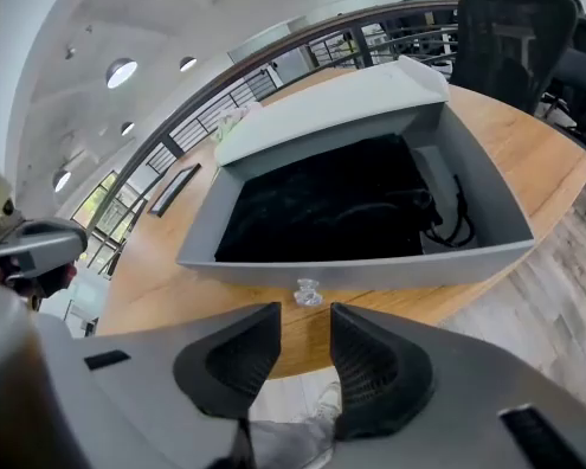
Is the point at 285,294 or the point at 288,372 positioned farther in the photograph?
the point at 285,294

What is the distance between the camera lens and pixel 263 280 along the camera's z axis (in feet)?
0.46

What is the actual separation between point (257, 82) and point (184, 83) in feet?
6.77

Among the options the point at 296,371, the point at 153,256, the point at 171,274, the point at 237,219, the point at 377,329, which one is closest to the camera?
the point at 377,329

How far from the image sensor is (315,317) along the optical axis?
0.13m

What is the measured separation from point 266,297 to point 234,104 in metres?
6.05

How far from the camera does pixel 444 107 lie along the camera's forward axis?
9.2 cm

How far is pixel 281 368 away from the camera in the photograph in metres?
0.12

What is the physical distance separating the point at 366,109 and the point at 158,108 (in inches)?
248.51

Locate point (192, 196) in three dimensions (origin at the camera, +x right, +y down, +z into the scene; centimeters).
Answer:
(-24.3, -8.9, 39.6)

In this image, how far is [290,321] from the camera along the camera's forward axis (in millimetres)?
134

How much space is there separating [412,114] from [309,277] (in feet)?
0.55

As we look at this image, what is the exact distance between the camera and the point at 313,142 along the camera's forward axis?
169 millimetres

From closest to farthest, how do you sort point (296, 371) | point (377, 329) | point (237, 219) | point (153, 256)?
point (377, 329) → point (296, 371) → point (237, 219) → point (153, 256)

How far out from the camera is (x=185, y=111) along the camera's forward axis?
78.6cm

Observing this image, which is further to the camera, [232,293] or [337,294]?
[232,293]

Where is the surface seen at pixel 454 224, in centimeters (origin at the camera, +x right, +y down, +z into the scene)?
(11.8, -0.6, 10.2)

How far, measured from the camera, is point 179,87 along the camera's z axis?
138.39 inches

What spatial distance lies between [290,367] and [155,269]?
0.30 m

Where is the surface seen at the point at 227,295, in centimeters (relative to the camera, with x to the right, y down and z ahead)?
(-6.7, 6.3, 17.7)

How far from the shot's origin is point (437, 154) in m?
0.13

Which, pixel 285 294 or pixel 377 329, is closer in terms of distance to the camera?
pixel 377 329

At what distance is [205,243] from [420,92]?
0.24 meters
